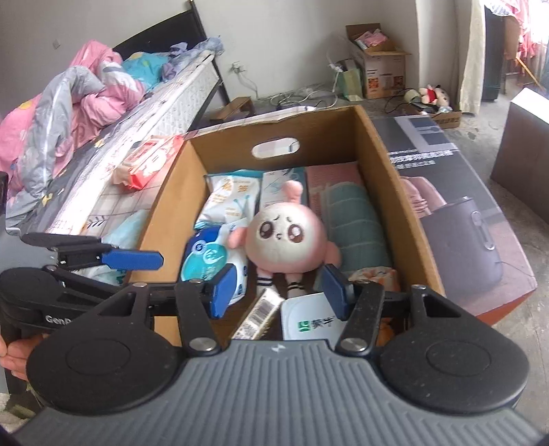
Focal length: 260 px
Input: What is the true 3D distance from the spot at pixel x=275, y=314 to the green logo located at x=310, y=320?
1) 4 centimetres 2) 7 centimetres 3) 2 centimetres 4) 13 centimetres
Output: 1
Input: From this vantage point, how far off is the spot at pixel x=140, y=195?
1) 54 centimetres 2) 11 centimetres 3) 32 centimetres 4) 19 centimetres
Output: 1
Input: Can you estimate how far the spot at pixel x=441, y=53 is from the spot at pixel x=140, y=195?
1) 250 centimetres 2) 107 centimetres 3) 164 centimetres
Output: 3
Input: Tell me which of the spot at pixel x=164, y=52 and the green logo located at x=310, y=320 is more distant from the lens.
1) the green logo located at x=310, y=320 2) the spot at pixel x=164, y=52
Output: 2
